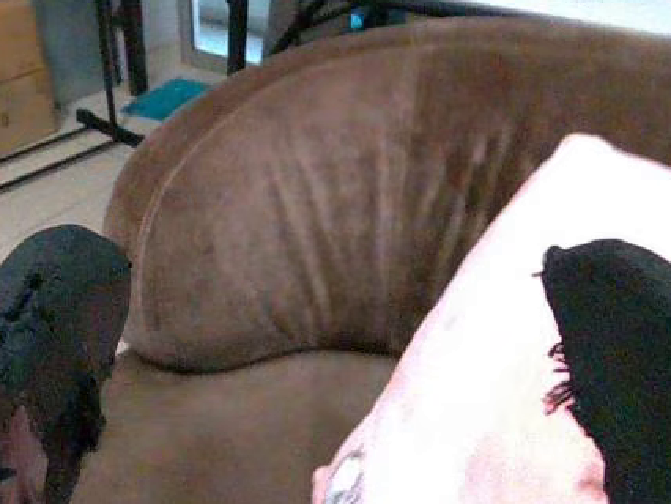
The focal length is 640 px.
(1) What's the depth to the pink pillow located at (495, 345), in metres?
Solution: 0.394 metres
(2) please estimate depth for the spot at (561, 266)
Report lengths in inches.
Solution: 4.1 inches
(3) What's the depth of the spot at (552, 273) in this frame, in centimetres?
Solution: 10.8 centimetres
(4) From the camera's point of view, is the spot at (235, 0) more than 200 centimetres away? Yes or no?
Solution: No
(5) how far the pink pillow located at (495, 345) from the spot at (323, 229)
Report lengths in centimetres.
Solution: 30.5 centimetres
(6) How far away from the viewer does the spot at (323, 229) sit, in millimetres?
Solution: 667 millimetres
